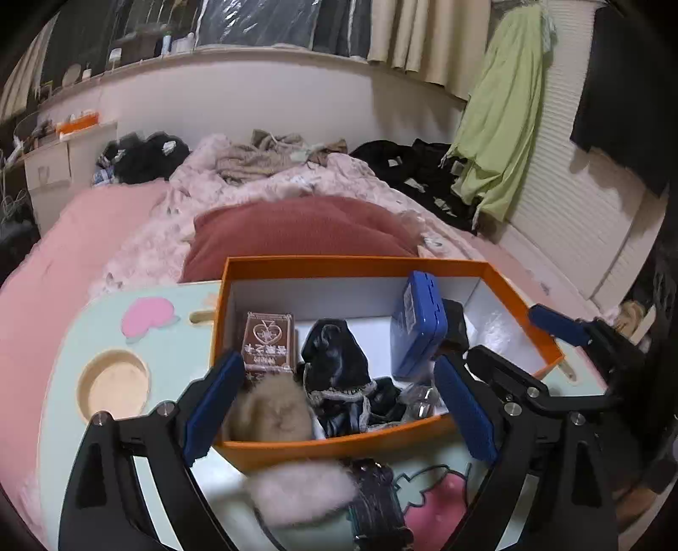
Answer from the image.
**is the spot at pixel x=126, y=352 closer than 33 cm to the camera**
Yes

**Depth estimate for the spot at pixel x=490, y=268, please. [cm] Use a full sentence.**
The range from the camera to the spot at pixel x=490, y=268 is 22.5 cm.

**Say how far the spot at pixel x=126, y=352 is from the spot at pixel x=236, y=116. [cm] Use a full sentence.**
In the real scene, the spot at pixel x=126, y=352 and the spot at pixel x=236, y=116 are separated by 111.6 cm, point to point.

